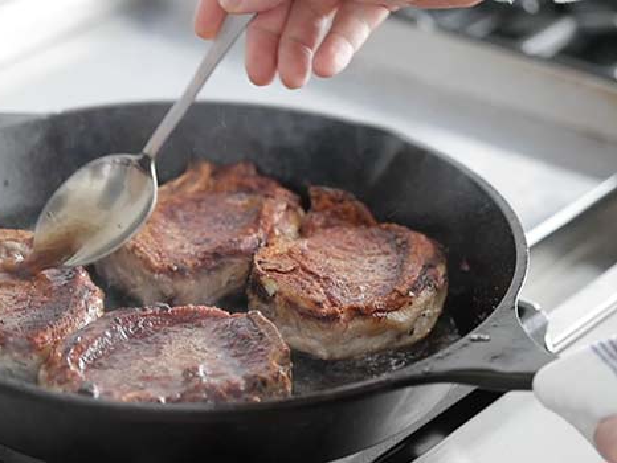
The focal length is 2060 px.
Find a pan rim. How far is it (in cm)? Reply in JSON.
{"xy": [144, 406], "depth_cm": 76.9}
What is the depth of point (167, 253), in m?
0.952
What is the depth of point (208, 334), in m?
0.871
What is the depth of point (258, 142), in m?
1.036
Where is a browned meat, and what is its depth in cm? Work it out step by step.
Position in the image: (174, 359)
Endpoints: (44, 364), (287, 356)
Span in pixels = √((287 - 44)² + (364 - 356)²) = 243 px
Actual span ≈ 10.1 cm
Distance from the camera = focal length × actual span / span in pixels = 2060 × 10.1 / 243 = 85.6 cm
